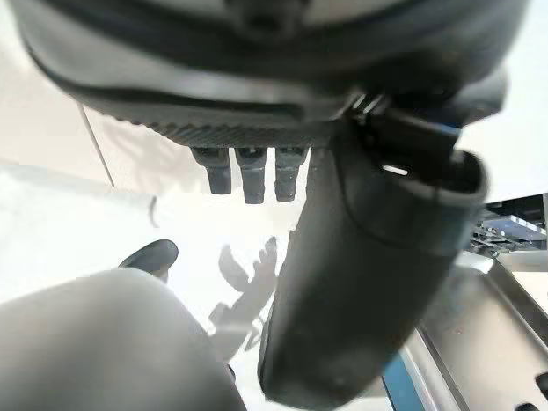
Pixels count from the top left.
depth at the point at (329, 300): 6.3 centimeters
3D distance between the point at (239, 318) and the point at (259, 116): 67.3 centimeters
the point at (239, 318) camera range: 65.2 centimeters
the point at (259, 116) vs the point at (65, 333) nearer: the point at (259, 116)
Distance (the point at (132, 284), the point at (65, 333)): 3.4 centimeters
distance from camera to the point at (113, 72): 4.7 centimeters
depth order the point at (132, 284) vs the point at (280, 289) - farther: the point at (132, 284)
